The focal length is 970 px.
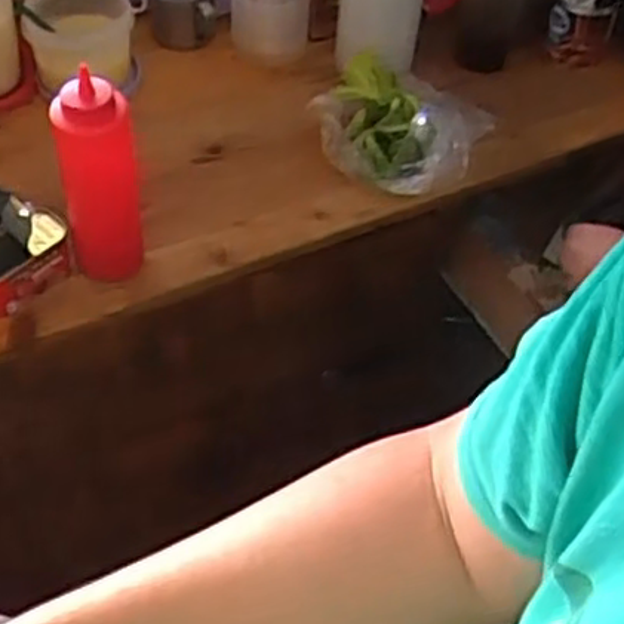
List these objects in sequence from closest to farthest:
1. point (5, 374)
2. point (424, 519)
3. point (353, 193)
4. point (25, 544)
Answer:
point (424, 519) < point (5, 374) < point (353, 193) < point (25, 544)

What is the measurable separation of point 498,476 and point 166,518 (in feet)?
2.761

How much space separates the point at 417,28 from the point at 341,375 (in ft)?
1.362

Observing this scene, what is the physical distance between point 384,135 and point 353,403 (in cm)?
36.2

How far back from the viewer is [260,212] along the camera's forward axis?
39.09 inches

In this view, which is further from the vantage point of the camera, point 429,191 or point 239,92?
point 239,92

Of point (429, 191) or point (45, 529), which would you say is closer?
point (429, 191)

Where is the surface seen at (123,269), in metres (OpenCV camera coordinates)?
(-0.173, -0.039, 0.887)

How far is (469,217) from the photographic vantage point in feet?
3.660

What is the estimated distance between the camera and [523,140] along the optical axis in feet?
3.580

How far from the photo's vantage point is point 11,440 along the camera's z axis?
0.980 metres

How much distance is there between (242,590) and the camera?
478mm

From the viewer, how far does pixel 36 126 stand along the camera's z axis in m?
1.083

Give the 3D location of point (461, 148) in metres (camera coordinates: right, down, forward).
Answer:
(0.154, -0.168, 1.004)

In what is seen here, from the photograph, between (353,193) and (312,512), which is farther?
(353,193)

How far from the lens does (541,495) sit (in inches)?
15.18

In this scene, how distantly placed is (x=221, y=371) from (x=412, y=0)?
0.456 meters

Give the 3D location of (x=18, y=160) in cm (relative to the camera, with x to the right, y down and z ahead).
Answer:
(-32.4, -16.7, 105.1)

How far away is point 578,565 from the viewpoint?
363mm

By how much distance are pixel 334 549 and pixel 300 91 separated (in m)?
0.736

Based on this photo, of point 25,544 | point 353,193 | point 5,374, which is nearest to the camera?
point 5,374

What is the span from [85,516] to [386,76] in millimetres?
609

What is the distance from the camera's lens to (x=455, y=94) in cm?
110.9
